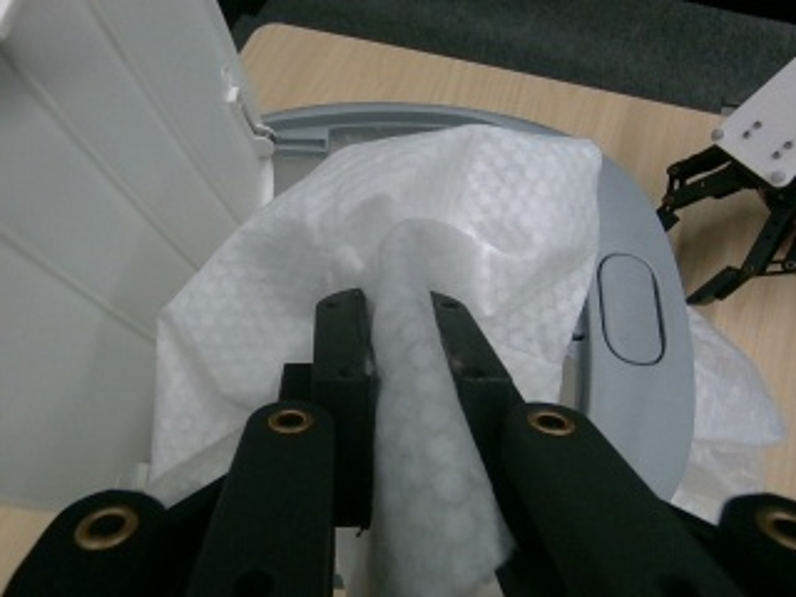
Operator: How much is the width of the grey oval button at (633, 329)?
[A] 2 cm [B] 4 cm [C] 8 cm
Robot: [A]
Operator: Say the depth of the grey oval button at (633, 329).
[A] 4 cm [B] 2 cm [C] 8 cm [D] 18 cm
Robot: [D]
